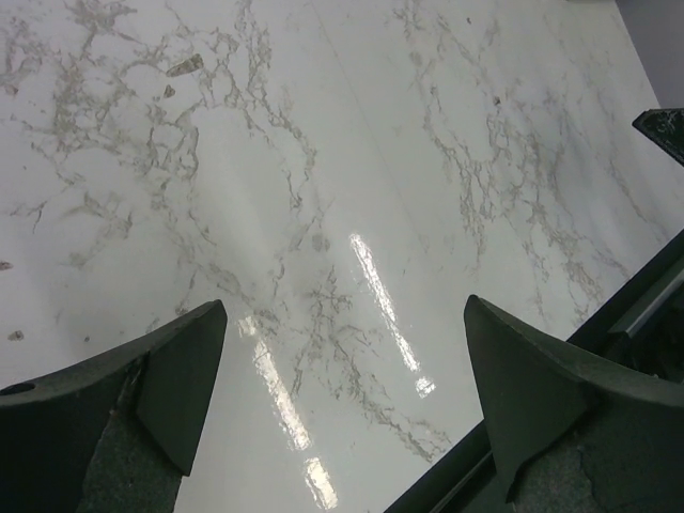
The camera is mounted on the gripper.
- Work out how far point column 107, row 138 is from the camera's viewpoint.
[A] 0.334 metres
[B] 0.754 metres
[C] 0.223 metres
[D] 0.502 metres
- [C] 0.223 metres
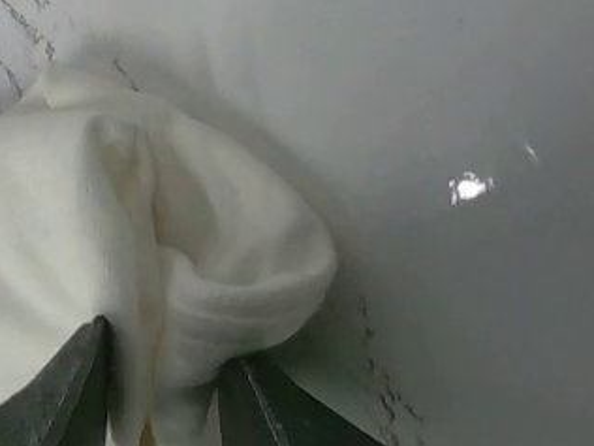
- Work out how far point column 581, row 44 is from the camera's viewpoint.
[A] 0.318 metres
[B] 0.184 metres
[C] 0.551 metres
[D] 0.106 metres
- [D] 0.106 metres
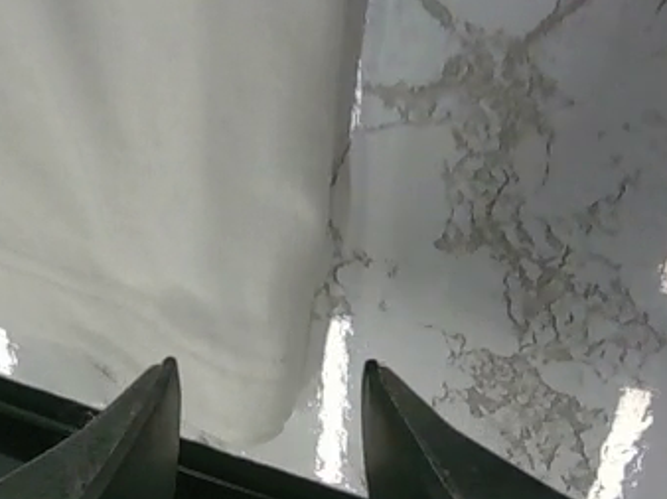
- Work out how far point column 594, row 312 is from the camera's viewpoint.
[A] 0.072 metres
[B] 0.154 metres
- [B] 0.154 metres
